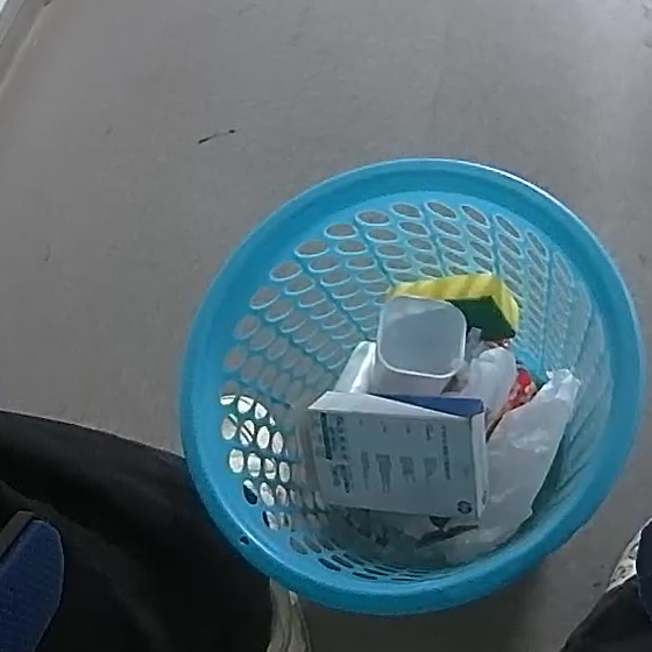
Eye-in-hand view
Operator: What's smaller in real life, the small carton at (383, 455) or the blue bin at (298, 292)?
Robot: small carton
Operator: Reply with right or left: which side of the yellow sponge is the blue bin at (298, 292) on in the image?
Robot: left
Operator: Imagine someone sliding the yellow sponge over to the small carton at (383, 455). Right or left, in the image?
Robot: left
Operator: vertically in the picture, does the blue bin at (298, 292) go down or up to reach the small carton at (383, 455)?
Robot: down
